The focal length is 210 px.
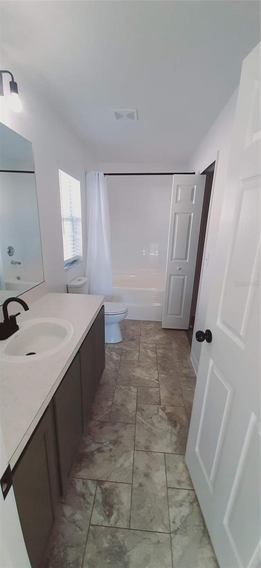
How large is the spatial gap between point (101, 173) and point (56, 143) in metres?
0.99

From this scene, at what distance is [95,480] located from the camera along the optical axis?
4.02ft

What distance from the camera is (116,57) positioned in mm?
1206

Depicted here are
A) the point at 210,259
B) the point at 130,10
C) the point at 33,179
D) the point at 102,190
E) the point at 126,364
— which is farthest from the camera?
the point at 102,190

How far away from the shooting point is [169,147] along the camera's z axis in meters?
2.59

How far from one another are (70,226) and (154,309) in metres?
1.69

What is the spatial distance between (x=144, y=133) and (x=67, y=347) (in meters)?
2.28

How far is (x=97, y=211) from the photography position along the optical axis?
9.45ft

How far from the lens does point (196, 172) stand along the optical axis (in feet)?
8.30

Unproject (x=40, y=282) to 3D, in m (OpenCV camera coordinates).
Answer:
(-0.75, -0.01, 1.73)

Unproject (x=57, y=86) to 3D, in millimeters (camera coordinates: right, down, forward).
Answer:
(-513, -1392, 1474)

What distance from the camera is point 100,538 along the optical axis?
39.1 inches

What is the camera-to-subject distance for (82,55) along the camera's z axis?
47.2 inches

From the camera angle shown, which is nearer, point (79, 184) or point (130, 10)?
point (130, 10)

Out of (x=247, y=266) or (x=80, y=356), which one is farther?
(x=80, y=356)

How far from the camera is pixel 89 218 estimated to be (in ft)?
9.53

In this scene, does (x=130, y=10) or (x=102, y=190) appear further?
(x=102, y=190)

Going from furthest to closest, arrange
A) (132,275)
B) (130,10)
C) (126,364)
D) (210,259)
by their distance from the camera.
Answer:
(132,275) > (126,364) > (210,259) > (130,10)

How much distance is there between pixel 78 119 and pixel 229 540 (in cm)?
288

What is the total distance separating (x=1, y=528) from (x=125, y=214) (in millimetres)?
3857

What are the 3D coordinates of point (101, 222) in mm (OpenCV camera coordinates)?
(-407, -864, 2918)

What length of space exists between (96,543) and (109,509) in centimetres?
13

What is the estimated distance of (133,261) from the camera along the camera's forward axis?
4.03 meters
